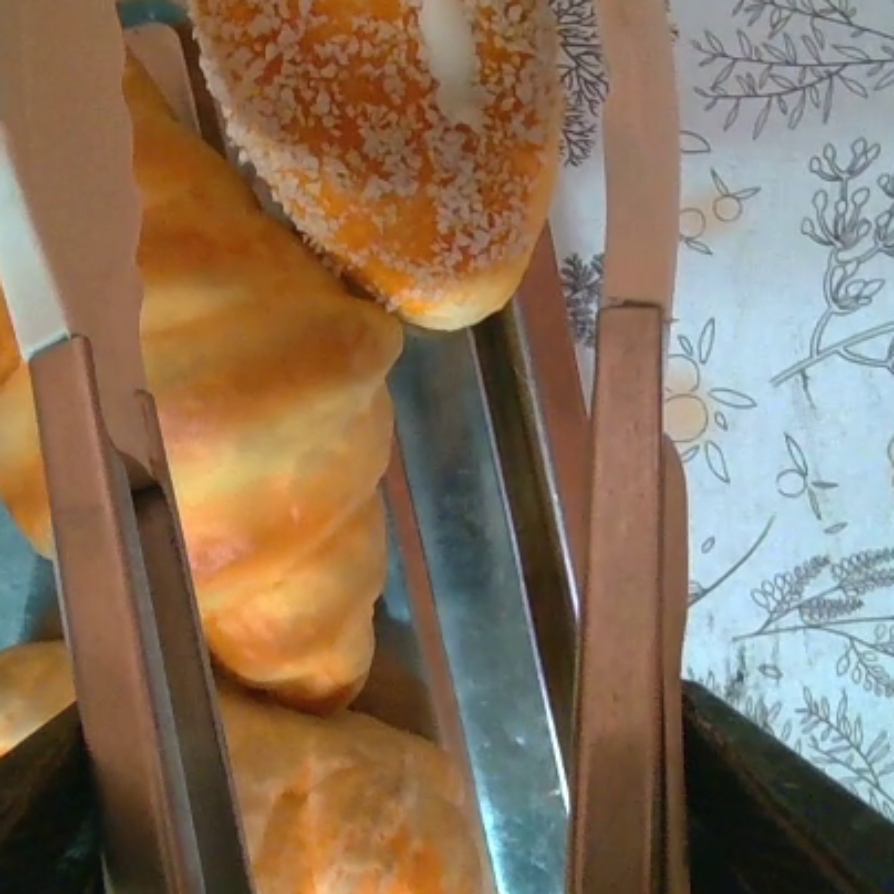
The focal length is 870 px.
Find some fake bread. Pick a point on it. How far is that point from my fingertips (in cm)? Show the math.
Where the fingertips would meet: at (390, 728), depth ≈ 9.6 cm
Fake bread: at (381, 89), depth ≈ 13.8 cm
Ahead = object depth - fingertip depth = 13.8 - 9.6 = 4.2 cm
Right of the fingertips ≈ -0.1 cm
Down from the fingertips ≈ -8.8 cm
Total distance = sqrt(ahead^2 + right^2 + down^2) = sqrt(4.2^2 + (-0.1)^2 + (-8.8)^2) = 9.8 cm
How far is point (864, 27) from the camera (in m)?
0.188
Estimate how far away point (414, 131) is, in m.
0.140
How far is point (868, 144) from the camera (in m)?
0.190
